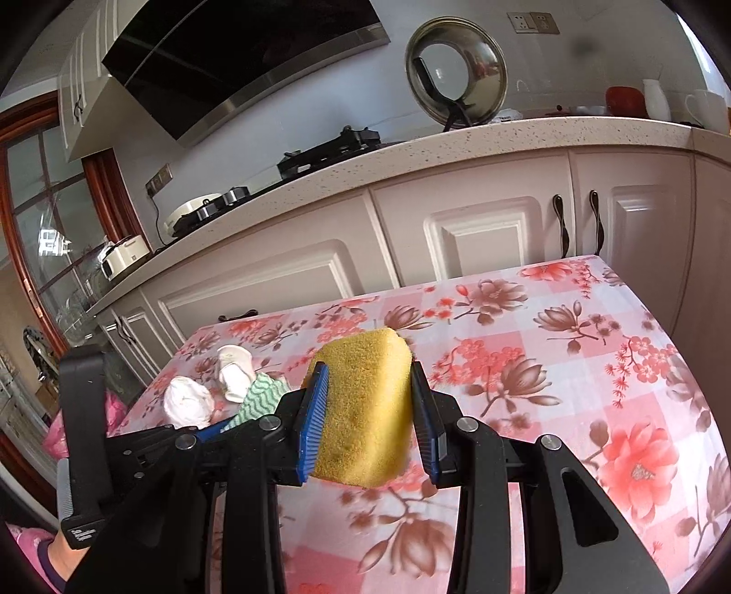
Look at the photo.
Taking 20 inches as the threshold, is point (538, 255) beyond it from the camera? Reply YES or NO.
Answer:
NO
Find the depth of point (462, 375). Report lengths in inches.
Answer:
9.5
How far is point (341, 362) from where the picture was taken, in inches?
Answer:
4.6
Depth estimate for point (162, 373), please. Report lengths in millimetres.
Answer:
450
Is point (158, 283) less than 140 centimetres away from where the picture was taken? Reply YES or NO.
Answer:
YES
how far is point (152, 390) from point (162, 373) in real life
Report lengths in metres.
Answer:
0.050
